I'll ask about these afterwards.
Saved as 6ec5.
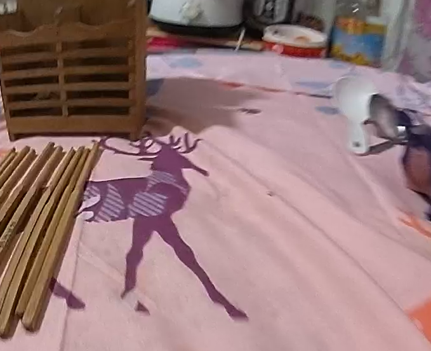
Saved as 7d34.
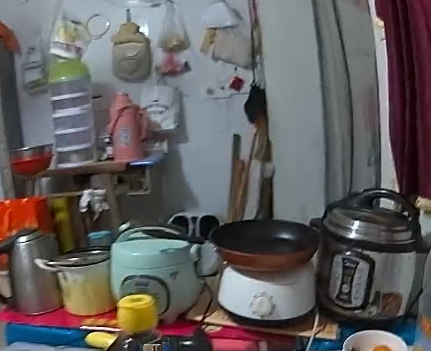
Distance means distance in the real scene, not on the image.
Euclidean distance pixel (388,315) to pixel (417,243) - 0.17 m
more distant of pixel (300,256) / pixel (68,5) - Pixel (68,5)
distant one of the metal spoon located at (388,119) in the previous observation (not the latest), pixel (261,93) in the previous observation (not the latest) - Pixel (261,93) in the previous observation (not the latest)
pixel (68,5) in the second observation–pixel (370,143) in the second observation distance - 2.06 m
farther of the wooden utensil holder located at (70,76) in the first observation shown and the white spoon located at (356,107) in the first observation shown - The white spoon
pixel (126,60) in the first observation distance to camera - 0.35 m
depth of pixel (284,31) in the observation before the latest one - 0.75 m
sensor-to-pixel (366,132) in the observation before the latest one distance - 0.44 m
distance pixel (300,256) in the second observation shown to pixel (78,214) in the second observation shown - 1.55 m
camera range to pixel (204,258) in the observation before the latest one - 0.23 m
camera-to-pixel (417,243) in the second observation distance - 0.78 m
